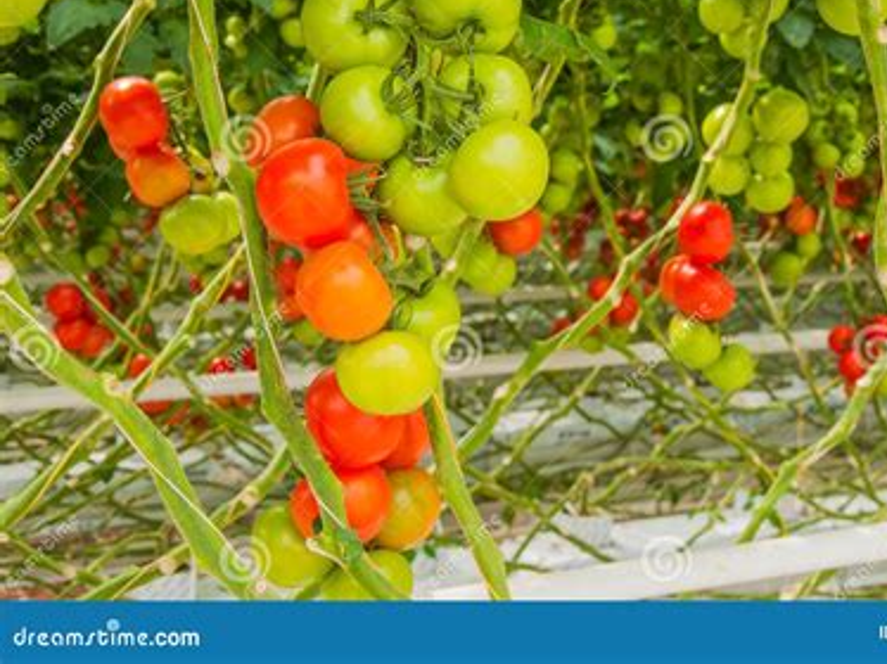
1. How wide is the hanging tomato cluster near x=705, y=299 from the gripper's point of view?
7.5 cm.
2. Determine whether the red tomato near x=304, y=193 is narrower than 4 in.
Yes.
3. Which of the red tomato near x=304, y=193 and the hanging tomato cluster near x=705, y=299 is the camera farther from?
The hanging tomato cluster.
